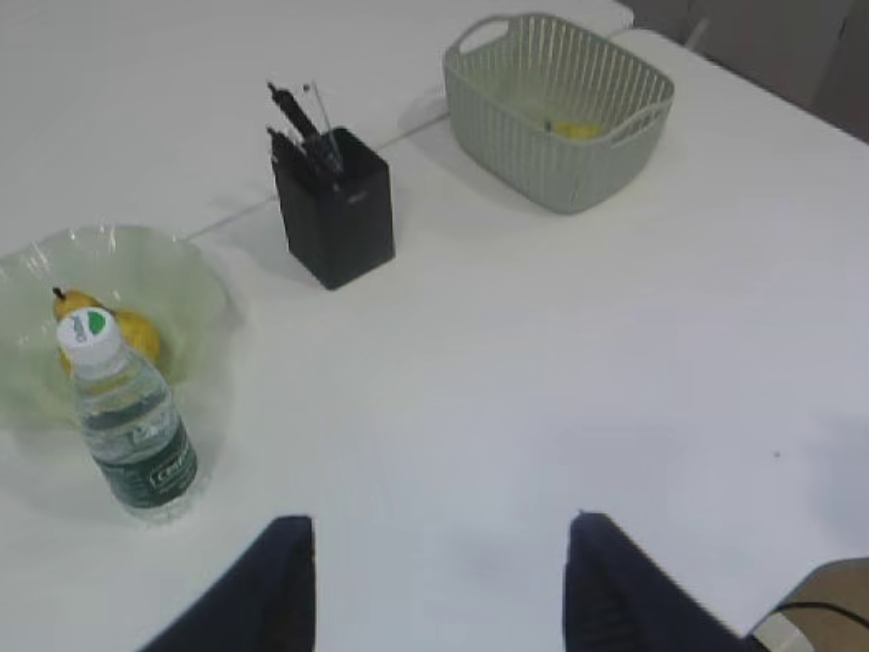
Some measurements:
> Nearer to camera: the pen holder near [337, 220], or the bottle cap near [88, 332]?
The bottle cap
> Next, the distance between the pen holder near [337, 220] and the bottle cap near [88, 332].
26.7 centimetres
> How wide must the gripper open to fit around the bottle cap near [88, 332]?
3.1 centimetres
